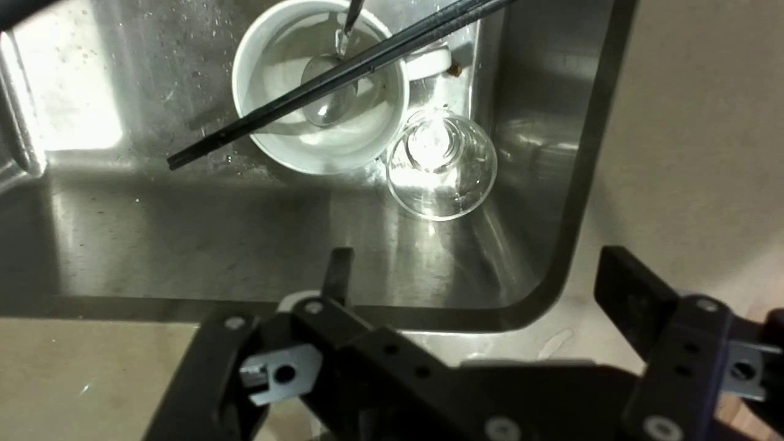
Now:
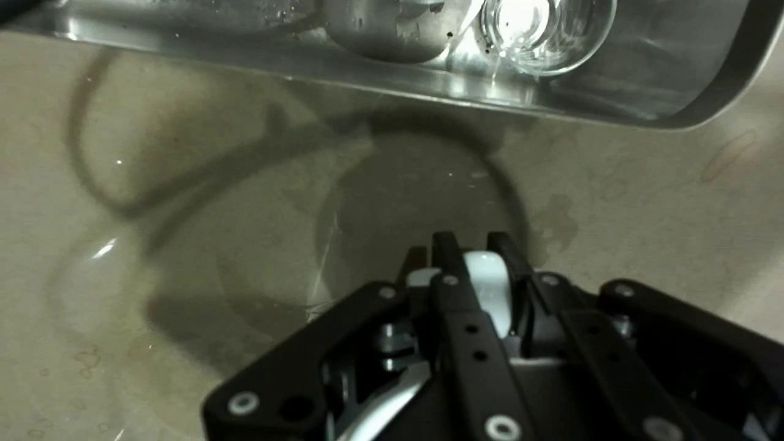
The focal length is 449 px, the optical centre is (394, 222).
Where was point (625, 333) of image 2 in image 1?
on the gripper
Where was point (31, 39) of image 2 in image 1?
[8, 321]
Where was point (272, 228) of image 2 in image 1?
hidden
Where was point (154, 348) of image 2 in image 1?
out of view
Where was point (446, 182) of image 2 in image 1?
hidden
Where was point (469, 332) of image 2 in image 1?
on the gripper
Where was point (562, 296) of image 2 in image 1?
on the gripper
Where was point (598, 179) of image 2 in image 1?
hidden
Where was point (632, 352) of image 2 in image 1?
on the gripper
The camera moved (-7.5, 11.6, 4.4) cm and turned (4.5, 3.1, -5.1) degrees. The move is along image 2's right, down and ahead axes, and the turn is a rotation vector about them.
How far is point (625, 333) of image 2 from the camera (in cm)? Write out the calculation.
In image 1: it moves with the camera, so can't triangulate
Depth ≈ 11.5 cm
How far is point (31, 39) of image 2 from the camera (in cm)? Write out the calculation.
In image 1: (8, 321)
Lens distortion: small
With the camera's turn undone = (8, 321) rotated by (-4.5, -3.1, 5.1) degrees = (-54, 326)
Parallax in y = 326 − 39 = 287 px
Pixels from centre = 326 − 222 = 104 px
Depth = (focal length × move down − pixels from centre × move ahead) ÷ parallax = (449 × 11.6 − 104 × 4.4) ÷ 287 = (5208.4 − 457.6) ÷ 287 = 4750.8 ÷ 287 = 16.6 cm
